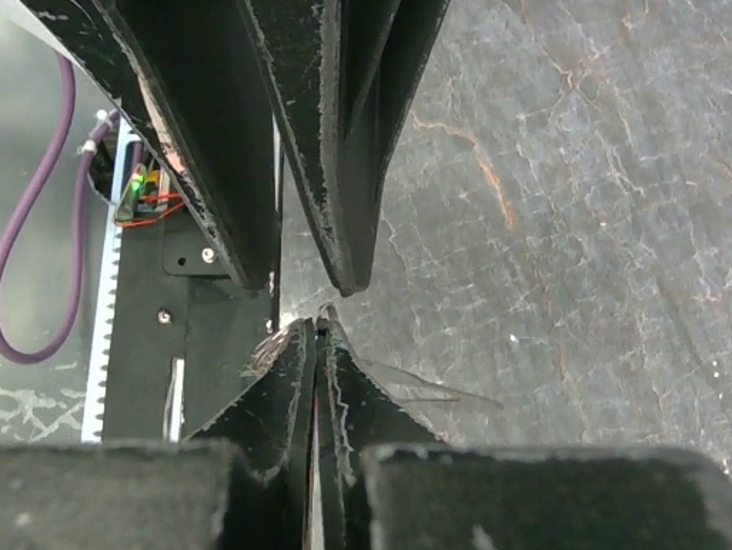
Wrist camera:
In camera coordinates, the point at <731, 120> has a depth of 469 mm.
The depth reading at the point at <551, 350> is 424 mm.
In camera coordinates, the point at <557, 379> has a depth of 418 mm.
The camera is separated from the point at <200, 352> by 419 mm.
